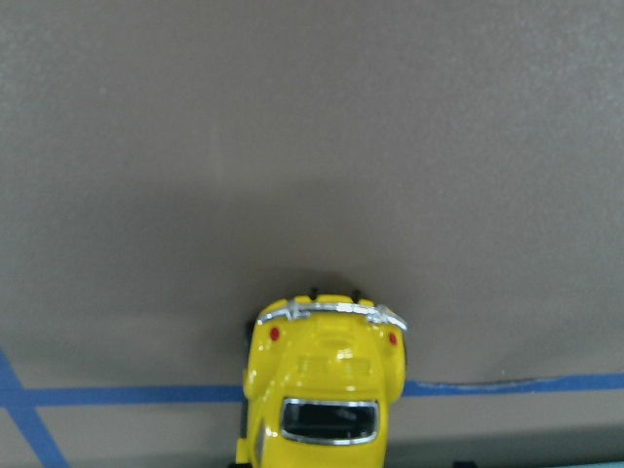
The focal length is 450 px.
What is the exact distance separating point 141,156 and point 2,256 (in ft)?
0.180

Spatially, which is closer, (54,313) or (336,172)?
(336,172)

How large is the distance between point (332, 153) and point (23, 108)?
0.242 ft

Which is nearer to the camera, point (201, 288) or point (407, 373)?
point (201, 288)

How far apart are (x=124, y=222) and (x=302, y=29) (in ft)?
0.228

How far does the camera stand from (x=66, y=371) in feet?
0.516

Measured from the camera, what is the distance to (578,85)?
0.354 ft

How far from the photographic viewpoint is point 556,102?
0.110 meters

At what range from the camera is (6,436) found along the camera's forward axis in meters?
0.177

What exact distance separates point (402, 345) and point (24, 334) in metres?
0.121

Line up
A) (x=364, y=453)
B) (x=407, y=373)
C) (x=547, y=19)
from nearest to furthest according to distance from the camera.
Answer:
(x=547, y=19), (x=364, y=453), (x=407, y=373)

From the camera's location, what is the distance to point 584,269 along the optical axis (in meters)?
0.142

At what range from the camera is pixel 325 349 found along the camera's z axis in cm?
12.2

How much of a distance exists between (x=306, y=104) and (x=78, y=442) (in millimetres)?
166

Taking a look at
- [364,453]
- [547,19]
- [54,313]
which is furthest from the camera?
[54,313]

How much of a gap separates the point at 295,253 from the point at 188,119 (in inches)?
1.91

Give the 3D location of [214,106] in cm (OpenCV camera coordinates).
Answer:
(-2.3, -3.0, 10.7)

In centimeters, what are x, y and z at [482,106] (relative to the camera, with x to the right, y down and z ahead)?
(4.2, -3.1, 11.0)

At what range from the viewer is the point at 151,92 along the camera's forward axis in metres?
0.104

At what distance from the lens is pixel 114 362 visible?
156 mm

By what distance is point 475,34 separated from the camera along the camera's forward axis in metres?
0.100

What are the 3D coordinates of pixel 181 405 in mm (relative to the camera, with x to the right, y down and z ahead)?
(-50, 66, 171)

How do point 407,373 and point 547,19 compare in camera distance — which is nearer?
point 547,19
